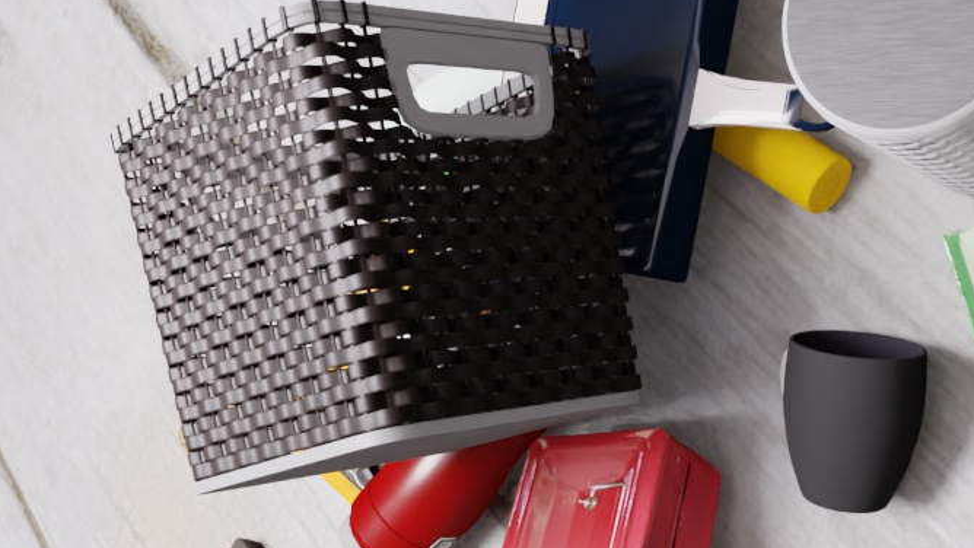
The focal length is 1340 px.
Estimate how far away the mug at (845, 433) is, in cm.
84.6
